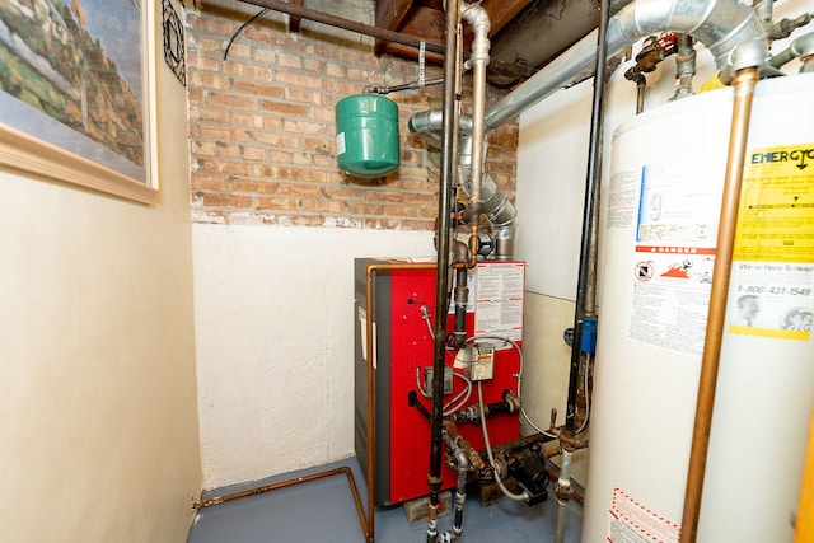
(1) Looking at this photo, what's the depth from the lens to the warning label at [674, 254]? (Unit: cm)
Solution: Depth: 85.1 cm.
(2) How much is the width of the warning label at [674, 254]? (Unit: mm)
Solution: It's about 171 mm across.
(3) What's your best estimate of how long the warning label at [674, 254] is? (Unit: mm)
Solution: Estimated 410 mm.
